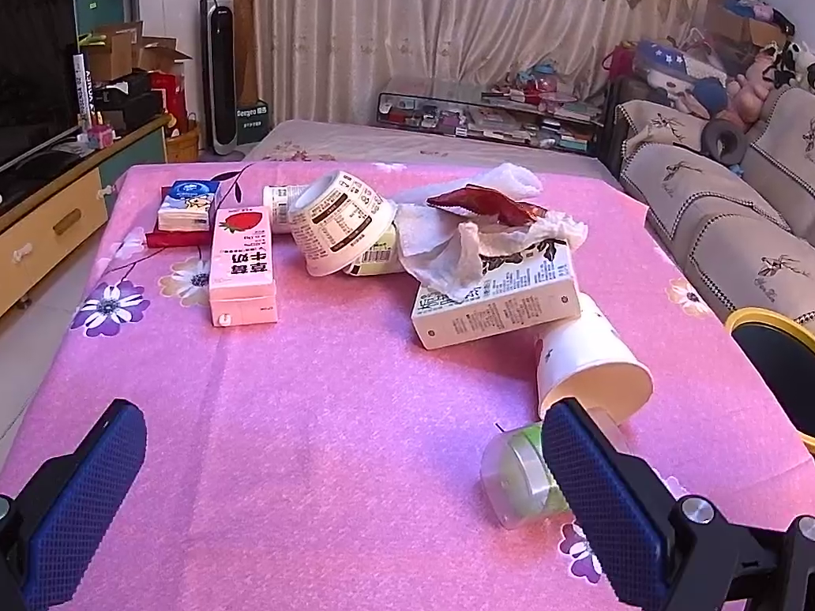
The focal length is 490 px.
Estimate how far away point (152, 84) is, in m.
2.080
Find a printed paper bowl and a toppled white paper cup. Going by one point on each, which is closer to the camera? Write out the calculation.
Printed paper bowl: pixel (342, 223), depth ≈ 37.3 cm
Toppled white paper cup: pixel (591, 365), depth ≈ 25.0 cm
Depths: 25.0 < 37.3
Answer: toppled white paper cup
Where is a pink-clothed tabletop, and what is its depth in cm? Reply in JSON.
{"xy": [310, 464], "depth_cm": 26.1}
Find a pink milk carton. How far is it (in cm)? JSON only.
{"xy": [243, 267], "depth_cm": 35.7}
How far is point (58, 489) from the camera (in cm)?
7.1
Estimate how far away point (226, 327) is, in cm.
35.8
